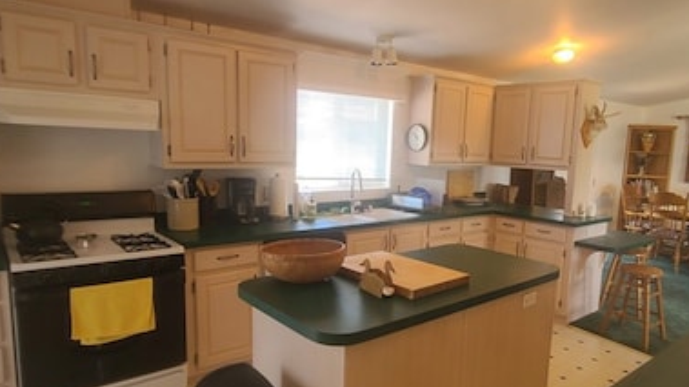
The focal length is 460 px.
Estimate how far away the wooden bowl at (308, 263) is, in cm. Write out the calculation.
Edge pixels: (260, 258), (345, 258)
Real span ≈ 34.0 cm
Span in the image = 345 - 260 = 85 px
Distance = focal length · real span / span in the image = 460 · 34.0 / 85 = 184.0 cm
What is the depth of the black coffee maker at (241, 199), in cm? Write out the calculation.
Edge pixels: (242, 176), (242, 221)
Real span ≈ 32.7 cm
Span in the image = 221 - 176 = 45 px
Distance = focal length · real span / span in the image = 460 · 32.7 / 45 = 334.3 cm
